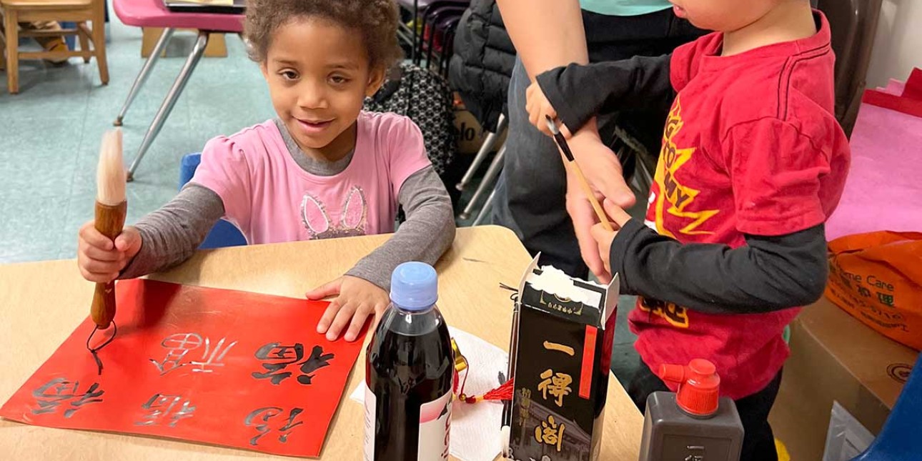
[request] Of the two, the large calligraphy brush @ column 107, row 228 and the red bottle cap @ column 695, row 387, which one is farther back?
[reply] the large calligraphy brush
[request] Of the two, pixel column 863, row 256 and pixel column 752, row 36, which one is farther back?
[reply] pixel column 863, row 256
[request] Of the two, pixel column 281, row 271 and the red tassel @ column 490, row 394, which one is farther back?
[reply] pixel column 281, row 271
[request] How far away does pixel column 554, row 41 sit from the point where this was shot?
[reply] 1.55 m
[request] Estimate the real-world distance between the red bottle cap @ column 695, row 387 and the large calligraphy brush @ column 107, row 228.
[reply] 0.60 m
